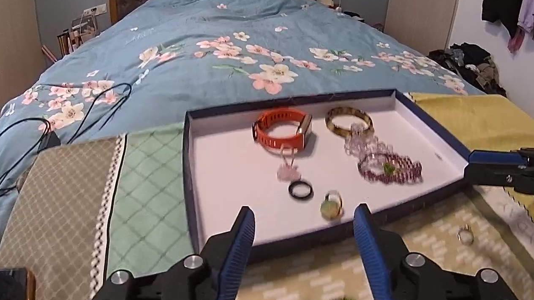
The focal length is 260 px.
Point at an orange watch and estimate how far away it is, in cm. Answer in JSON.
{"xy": [269, 118], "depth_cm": 31.2}
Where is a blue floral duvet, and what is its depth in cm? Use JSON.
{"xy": [245, 41], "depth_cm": 81.9}
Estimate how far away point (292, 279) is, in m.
0.171
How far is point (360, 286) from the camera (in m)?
0.170
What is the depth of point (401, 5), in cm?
219.4
